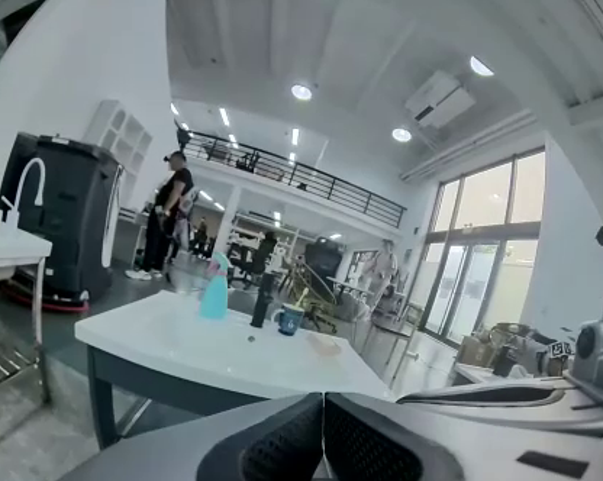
Which lies at the greater depth: the spot at pixel (347,144) or the spot at pixel (495,165)?
the spot at pixel (347,144)
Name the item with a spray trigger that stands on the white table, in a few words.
A teal spray bottle.
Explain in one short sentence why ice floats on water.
Ice floats because water expands as it freezes, making ice less dense than liquid water.
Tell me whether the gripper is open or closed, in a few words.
It looks closed.
Work out how much farther the spot at pixel (447,228) lies from the camera than the bottle well ahead seen at (215,297) does. No need to be exact.
15 ft
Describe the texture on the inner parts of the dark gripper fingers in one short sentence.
They have a fine pattern of small dots or bumps.
